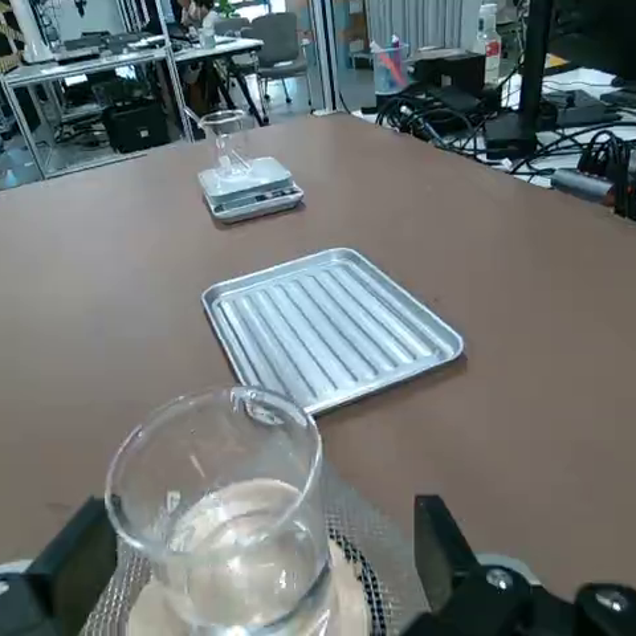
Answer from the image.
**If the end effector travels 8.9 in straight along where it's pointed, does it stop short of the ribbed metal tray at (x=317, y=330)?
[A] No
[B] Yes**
[B] Yes

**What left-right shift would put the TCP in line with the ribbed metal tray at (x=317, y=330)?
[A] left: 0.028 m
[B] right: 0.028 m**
[B] right: 0.028 m

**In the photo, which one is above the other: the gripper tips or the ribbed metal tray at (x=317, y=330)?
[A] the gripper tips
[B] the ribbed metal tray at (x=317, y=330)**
[B] the ribbed metal tray at (x=317, y=330)

